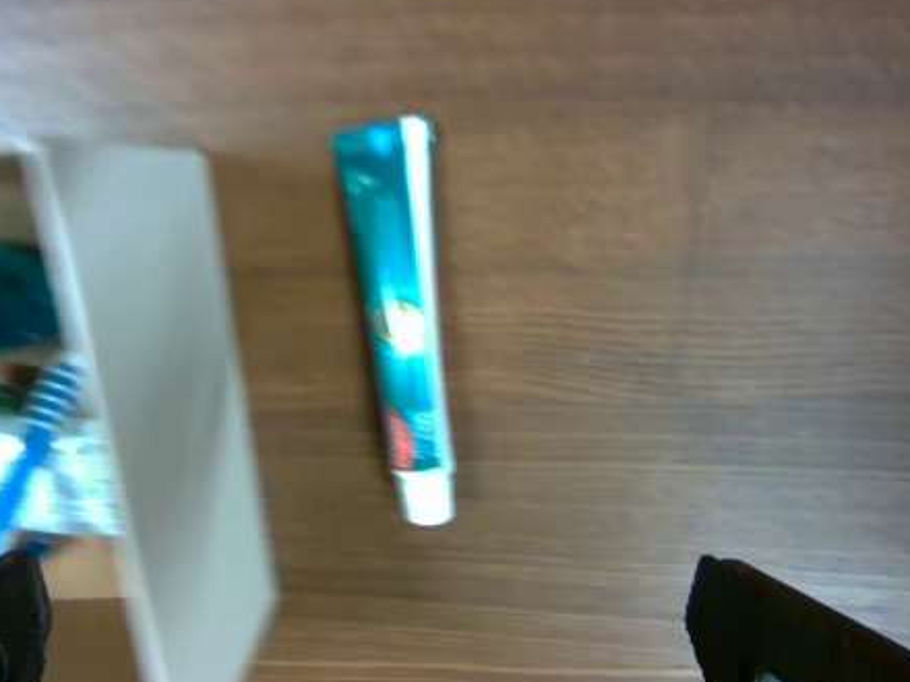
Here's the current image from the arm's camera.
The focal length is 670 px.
<question>How far ahead along the tool axis is the tube at column 383, row 151 from the TCP?</question>
<answer>16.7 centimetres</answer>
<question>Does the direction the gripper faces take it within 1.7 centimetres of the tube at column 383, row 151? (Y/N)</question>
<answer>N</answer>
